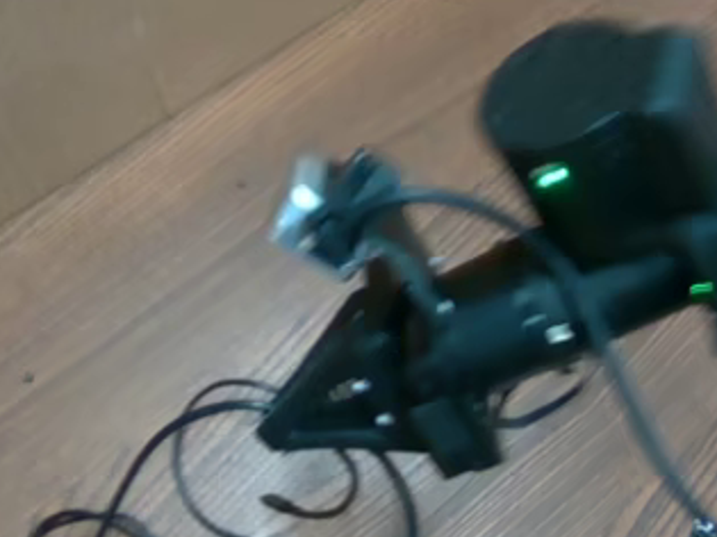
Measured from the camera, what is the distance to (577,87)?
0.761 ft

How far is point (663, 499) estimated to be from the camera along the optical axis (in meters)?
0.56

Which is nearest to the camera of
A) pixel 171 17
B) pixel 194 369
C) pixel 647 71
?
pixel 647 71

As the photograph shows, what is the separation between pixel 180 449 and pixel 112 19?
0.36 meters

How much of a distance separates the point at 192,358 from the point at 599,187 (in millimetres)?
446

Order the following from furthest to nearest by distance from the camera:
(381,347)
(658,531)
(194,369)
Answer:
(194,369), (658,531), (381,347)

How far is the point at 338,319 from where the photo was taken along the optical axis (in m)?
0.33

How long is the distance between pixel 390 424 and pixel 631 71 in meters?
0.17

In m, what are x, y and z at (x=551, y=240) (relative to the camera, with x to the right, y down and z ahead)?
(0.070, -0.010, 0.274)

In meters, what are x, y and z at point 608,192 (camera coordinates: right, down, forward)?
(0.079, -0.024, 0.239)

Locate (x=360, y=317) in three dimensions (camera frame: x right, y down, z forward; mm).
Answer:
(1, 21, 312)

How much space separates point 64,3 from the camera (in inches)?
22.95

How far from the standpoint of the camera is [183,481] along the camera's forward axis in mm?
563

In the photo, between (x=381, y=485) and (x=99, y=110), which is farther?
(x=99, y=110)

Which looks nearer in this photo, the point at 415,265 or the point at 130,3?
the point at 415,265

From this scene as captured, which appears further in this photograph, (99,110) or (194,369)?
(99,110)

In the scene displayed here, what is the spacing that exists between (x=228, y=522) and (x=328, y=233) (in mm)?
354

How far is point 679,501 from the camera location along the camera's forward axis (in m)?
0.55

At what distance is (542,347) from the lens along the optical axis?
0.28 meters

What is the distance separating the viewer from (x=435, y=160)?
28.15 inches

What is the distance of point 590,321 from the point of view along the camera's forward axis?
0.904 feet

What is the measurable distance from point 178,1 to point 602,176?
52.9 cm

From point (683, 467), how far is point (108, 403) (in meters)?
0.46
